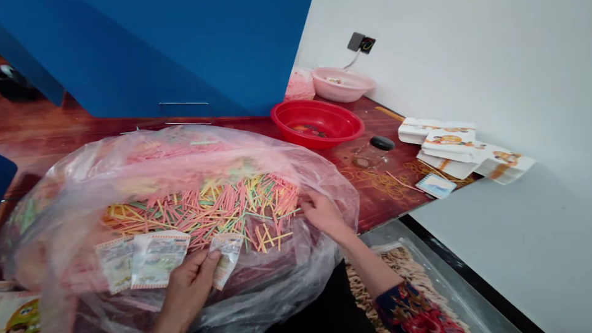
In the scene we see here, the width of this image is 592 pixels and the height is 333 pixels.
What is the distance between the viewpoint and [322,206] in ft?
1.21

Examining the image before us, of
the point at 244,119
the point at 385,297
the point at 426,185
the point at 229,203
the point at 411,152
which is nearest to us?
the point at 385,297

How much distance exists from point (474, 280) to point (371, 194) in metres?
1.17

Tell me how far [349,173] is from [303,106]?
0.36 meters

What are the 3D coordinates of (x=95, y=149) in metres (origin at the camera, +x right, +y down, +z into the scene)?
(-0.421, -0.049, 0.367)

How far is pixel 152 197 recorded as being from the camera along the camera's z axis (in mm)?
352

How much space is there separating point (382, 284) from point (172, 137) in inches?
22.19

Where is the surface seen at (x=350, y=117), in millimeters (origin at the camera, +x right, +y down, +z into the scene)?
(187, -229, 703)

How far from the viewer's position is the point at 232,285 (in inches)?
12.34

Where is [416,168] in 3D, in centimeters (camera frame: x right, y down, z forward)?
(40.6, 1.0, 69.7)

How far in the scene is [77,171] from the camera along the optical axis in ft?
1.00

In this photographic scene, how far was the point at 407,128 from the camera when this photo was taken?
2.617 feet

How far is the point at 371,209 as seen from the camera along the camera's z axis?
51.3 centimetres

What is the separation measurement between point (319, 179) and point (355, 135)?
30.1 cm

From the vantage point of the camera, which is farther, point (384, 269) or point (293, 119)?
point (293, 119)

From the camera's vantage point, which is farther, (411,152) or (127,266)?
(411,152)

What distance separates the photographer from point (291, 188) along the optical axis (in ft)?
1.53

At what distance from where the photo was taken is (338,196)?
47.1cm

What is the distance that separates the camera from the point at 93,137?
510 mm

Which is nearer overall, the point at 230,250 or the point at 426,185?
the point at 230,250

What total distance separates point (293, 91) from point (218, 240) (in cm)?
74.7

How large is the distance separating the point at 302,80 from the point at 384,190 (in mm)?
640

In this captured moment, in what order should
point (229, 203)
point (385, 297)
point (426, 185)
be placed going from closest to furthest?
point (385, 297) → point (229, 203) → point (426, 185)
